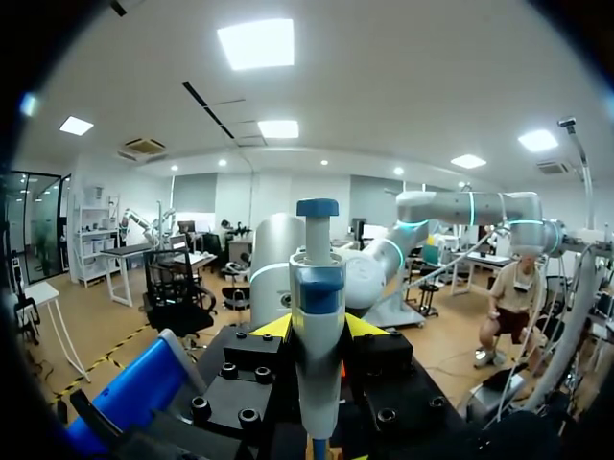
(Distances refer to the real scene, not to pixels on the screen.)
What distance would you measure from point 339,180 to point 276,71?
400.9 centimetres

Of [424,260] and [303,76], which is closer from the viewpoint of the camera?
[303,76]

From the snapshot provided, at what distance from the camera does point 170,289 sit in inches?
52.33

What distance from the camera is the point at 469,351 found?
1403 millimetres

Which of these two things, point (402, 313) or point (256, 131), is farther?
point (256, 131)

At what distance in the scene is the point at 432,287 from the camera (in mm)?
2357

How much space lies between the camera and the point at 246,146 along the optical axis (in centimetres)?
347.9

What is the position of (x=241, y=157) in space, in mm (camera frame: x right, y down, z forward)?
(-1589, -1742, 3886)

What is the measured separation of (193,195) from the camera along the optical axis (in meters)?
5.05

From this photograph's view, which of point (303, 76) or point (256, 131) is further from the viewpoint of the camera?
point (256, 131)

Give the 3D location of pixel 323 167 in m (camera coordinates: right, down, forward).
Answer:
(0.191, -1.751, 4.726)

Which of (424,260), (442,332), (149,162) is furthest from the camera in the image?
(149,162)

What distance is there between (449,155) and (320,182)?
328.0cm

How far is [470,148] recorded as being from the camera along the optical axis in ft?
8.24

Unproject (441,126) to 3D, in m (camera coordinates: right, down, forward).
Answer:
(1.760, -1.588, 2.120)

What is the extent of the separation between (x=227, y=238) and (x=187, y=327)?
132.37 inches

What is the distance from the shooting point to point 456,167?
12.203 feet

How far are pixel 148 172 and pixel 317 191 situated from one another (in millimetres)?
4792

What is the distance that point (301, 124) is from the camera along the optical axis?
2683 millimetres

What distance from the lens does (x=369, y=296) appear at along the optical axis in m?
0.28

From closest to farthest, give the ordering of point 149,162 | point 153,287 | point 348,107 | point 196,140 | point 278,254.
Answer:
point 278,254
point 153,287
point 348,107
point 196,140
point 149,162

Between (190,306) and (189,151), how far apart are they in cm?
342.6

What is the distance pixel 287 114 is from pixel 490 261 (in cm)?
357.9
